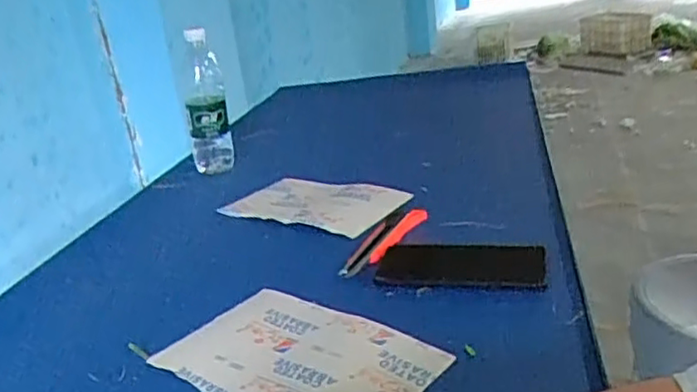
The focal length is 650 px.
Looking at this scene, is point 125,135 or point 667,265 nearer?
point 667,265

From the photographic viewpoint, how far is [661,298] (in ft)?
4.136

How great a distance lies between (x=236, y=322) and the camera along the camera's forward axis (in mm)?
607

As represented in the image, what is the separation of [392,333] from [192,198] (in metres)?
0.622

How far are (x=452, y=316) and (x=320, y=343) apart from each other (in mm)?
118

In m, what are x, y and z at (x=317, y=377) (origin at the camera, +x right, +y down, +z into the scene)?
(-0.024, 0.142, 0.506)

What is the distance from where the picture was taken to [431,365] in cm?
51.2

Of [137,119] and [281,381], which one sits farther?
[137,119]

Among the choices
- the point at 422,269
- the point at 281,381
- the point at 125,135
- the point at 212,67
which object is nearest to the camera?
the point at 281,381

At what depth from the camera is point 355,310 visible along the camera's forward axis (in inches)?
23.82

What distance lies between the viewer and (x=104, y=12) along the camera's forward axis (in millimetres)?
2155

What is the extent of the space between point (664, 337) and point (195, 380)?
0.953 m

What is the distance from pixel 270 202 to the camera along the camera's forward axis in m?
0.905

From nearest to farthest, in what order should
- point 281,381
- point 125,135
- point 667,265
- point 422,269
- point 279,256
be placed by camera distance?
1. point 281,381
2. point 422,269
3. point 279,256
4. point 667,265
5. point 125,135

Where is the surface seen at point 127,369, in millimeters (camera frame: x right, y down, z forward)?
(-191, 150, 560)

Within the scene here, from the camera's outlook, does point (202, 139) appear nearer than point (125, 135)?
Yes

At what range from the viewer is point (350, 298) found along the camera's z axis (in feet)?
2.030

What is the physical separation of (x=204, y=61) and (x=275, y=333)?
0.595 meters

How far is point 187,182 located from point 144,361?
54.3cm

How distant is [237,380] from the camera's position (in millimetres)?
526

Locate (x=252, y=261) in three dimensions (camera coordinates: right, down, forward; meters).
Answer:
(-0.121, 0.082, 0.816)

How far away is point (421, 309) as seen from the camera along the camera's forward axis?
0.593 metres

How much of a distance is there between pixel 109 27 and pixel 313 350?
191.8 centimetres
